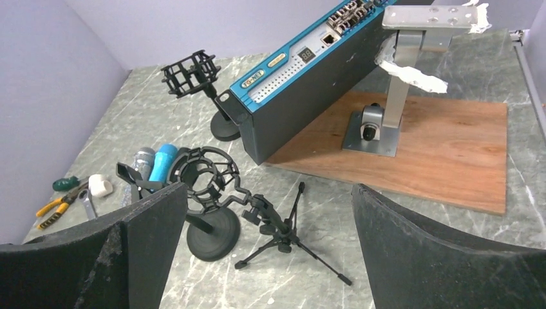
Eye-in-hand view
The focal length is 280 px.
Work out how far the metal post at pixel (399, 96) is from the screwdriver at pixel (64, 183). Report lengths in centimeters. 82.1 centimeters
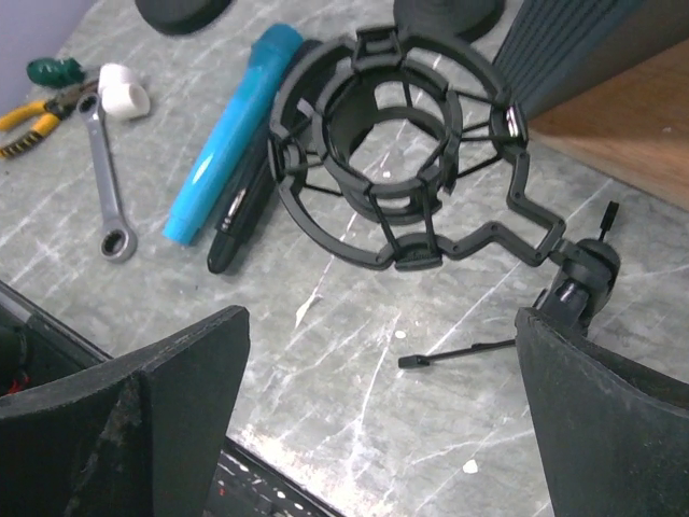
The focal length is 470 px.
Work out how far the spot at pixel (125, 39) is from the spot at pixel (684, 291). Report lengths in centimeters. 66.4 centimeters
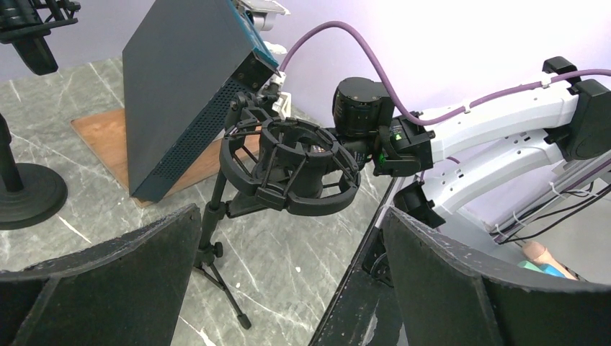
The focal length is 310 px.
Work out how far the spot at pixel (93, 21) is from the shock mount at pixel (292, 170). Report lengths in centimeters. 70.0 centimeters
